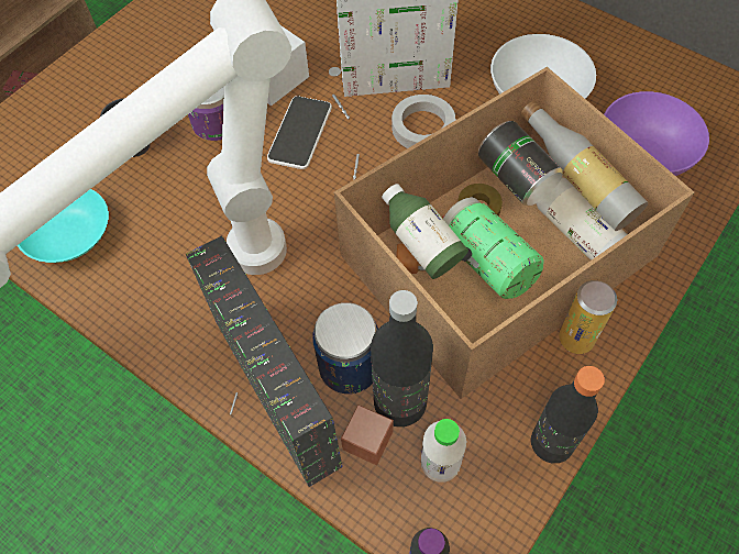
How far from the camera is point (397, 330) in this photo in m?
0.846

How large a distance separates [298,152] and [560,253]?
0.471m

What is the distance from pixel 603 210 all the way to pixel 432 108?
0.396 metres

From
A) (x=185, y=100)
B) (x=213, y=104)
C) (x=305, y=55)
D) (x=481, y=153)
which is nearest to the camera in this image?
(x=185, y=100)

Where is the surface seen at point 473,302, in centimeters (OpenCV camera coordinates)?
(15.8, 3.9, 115.1)

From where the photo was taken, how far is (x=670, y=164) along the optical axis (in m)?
1.269

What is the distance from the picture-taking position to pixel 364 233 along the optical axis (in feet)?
3.410

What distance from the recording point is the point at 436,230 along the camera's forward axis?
1.014 metres

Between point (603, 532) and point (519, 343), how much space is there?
2.514 feet

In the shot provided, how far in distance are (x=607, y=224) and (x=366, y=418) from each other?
469 millimetres

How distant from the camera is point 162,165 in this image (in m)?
1.302

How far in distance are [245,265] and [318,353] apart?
232 mm

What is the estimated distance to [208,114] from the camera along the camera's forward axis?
1262 mm

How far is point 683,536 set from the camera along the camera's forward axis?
1.592m

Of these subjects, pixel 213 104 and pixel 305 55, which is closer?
pixel 213 104

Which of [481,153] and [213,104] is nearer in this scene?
[481,153]

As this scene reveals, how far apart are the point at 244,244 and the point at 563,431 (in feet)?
1.765

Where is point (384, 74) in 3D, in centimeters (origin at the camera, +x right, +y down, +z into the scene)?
(2.6, -35.7, 133.2)

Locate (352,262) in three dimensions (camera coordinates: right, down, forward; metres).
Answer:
(-0.026, -0.023, 1.166)

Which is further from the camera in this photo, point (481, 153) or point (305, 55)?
point (305, 55)

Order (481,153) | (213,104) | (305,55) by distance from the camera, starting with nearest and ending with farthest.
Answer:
1. (481,153)
2. (213,104)
3. (305,55)

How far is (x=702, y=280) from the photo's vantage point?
1898 mm

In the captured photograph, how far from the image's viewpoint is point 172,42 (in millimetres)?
1450
